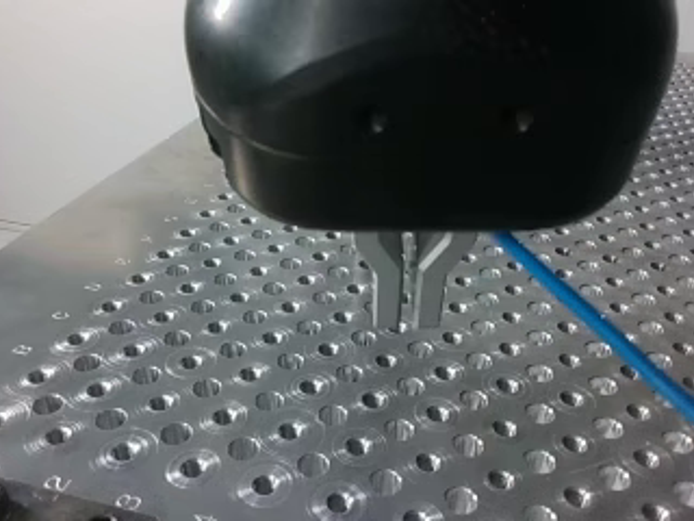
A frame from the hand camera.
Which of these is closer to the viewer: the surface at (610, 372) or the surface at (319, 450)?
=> surface at (319, 450)
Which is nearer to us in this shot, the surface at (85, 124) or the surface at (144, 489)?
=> surface at (144, 489)
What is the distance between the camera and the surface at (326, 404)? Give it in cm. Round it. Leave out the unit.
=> 20
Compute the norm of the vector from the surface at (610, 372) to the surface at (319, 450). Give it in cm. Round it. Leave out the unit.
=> 10
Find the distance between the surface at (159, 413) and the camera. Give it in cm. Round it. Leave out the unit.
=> 19
